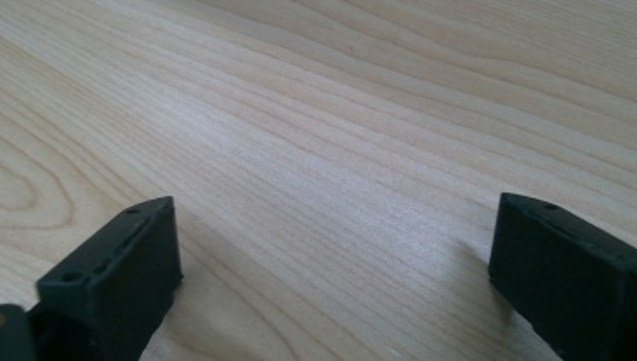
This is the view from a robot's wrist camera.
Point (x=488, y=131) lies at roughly 0.13 m from the camera.
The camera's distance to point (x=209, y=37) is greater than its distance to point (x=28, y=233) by 0.04 m.
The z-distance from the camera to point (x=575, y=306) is 0.07 m.
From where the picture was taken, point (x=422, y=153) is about 0.13 m away.
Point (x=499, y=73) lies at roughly 0.15 m from the camera.
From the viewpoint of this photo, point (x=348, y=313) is 0.10 m away.
